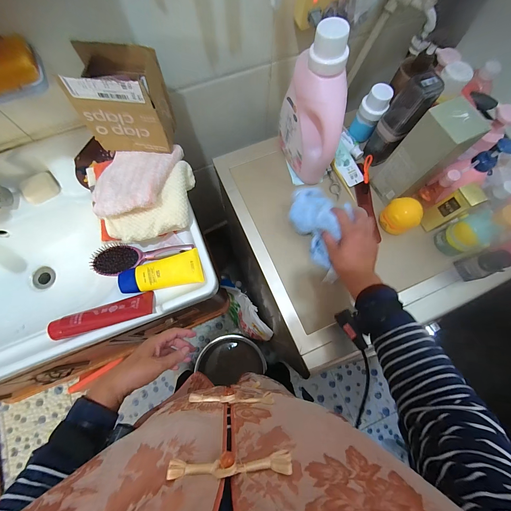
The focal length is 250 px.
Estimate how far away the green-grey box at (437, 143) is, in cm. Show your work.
Edge pixels: (377, 195), (475, 107)
True span ≈ 25.8 cm
Span in the image = √((475 - 377)² + (195 - 107)²) = 132 px
Depth = focal length × true span / span in the image = 250 × 25.8 / 132 = 48.9 cm
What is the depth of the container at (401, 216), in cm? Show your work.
Edge pixels: (379, 216), (423, 216)
True span ≈ 9.4 cm
Span in the image = 423 - 379 = 44 px
Depth = focal length × true span / span in the image = 250 × 9.4 / 44 = 53.4 cm
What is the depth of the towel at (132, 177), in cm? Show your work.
Edge pixels: (96, 215), (181, 147)
True span ≈ 22.5 cm
Span in the image = √((181 - 96)² + (215 - 147)²) = 109 px
Depth = focal length × true span / span in the image = 250 × 22.5 / 109 = 51.6 cm
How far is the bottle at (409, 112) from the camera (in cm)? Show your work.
Edge pixels: (436, 73), (364, 156)
True span ≈ 22.7 cm
Span in the image = √((436 - 364)² + (156 - 73)²) = 110 px
Depth = focal length × true span / span in the image = 250 × 22.7 / 110 = 51.6 cm
